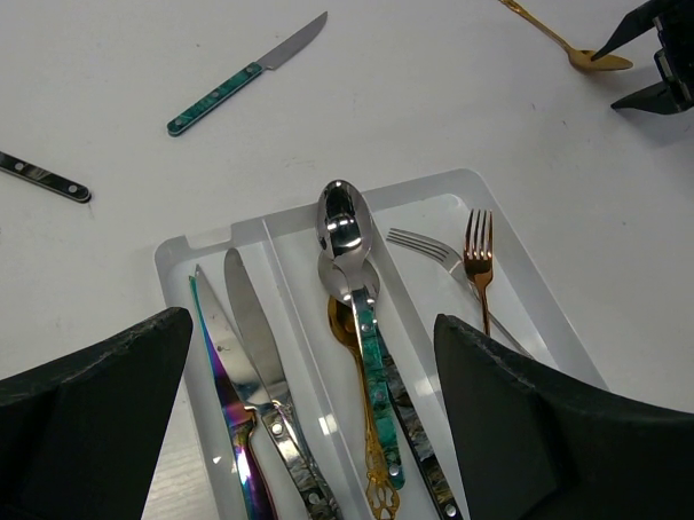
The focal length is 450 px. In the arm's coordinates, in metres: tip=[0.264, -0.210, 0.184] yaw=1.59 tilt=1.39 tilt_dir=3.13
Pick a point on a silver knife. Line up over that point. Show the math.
Silver knife: pixel (250, 387)
Spot straight below the gripper: (278, 417)
Offset right in the image ≈ -0.020 m
Offset up in the image ≈ 0.018 m
Image right, in the arm's axes = (cos(yaw), sin(yaw)) = (cos(1.59), sin(1.59)) = (-0.019, 1.000)
Image up, in the arm's axes = (-sin(yaw), cos(yaw)) = (-1.000, -0.019)
Move = offset right × image right + offset up × image up = -0.020 × (-0.019, 1.000) + 0.018 × (-1.000, -0.019) = (-0.018, -0.020) m
Target = tip + move = (0.264, -0.210) + (-0.018, -0.020) = (0.246, -0.230) m
Length of the move = √((-0.018)² + (-0.020)²) = 0.027 m
Already lined up (within 0.02 m)? 0.027 ≥ 0.02, so no
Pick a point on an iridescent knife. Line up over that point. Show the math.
Iridescent knife: pixel (239, 419)
Spot straight below the gripper: (278, 417)
Offset right in the image ≈ -0.024 m
Offset up in the image ≈ -0.002 m
Image right, in the arm's axes = (cos(yaw), sin(yaw)) = (cos(1.59), sin(1.59)) = (-0.019, 1.000)
Image up, in the arm's axes = (-sin(yaw), cos(yaw)) = (-1.000, -0.019)
Move = offset right × image right + offset up × image up = -0.024 × (-0.019, 1.000) + (-0.002) × (-1.000, -0.019) = (0.002, -0.024) m
Target = tip + move = (0.264, -0.210) + (0.002, -0.024) = (0.266, -0.234) m
Length of the move = √(0.002² + (-0.024)²) = 0.024 m
Already lined up (within 0.02 m)? 0.024 ≥ 0.02, so no
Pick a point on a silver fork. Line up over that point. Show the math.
Silver fork: pixel (420, 244)
Spot straight below the gripper: (278, 417)
Offset right in the image ≈ 0.106 m
Offset up in the image ≈ 0.139 m
Image right, in the arm's axes = (cos(yaw), sin(yaw)) = (cos(1.59), sin(1.59)) = (-0.019, 1.000)
Image up, in the arm's axes = (-sin(yaw), cos(yaw)) = (-1.000, -0.019)
Move = offset right × image right + offset up × image up = 0.106 × (-0.019, 1.000) + 0.139 × (-1.000, -0.019) = (-0.141, 0.103) m
Target = tip + move = (0.264, -0.210) + (-0.141, 0.103) = (0.123, -0.107) m
Length of the move = √((-0.141)² + 0.103²) = 0.175 m
Already lined up (within 0.02 m)? 0.175 ≥ 0.02, so no
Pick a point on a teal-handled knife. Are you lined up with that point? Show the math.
Teal-handled knife: pixel (302, 38)
Spot straight below the gripper: (278, 417)
Offset right in the image ≈ 0.001 m
Offset up in the image ≈ 0.380 m
Image right, in the arm's axes = (cos(yaw), sin(yaw)) = (cos(1.59), sin(1.59)) = (-0.019, 1.000)
Image up, in the arm's axes = (-sin(yaw), cos(yaw)) = (-1.000, -0.019)
Move = offset right × image right + offset up × image up = 0.001 × (-0.019, 1.000) + 0.380 × (-1.000, -0.019) = (-0.380, -0.006) m
Target = tip + move = (0.264, -0.210) + (-0.380, -0.006) = (-0.116, -0.216) m
Length of the move = √((-0.380)² + (-0.006)²) = 0.380 m
Lined up (within 0.02 m)? 0.380 ≥ 0.02, so no
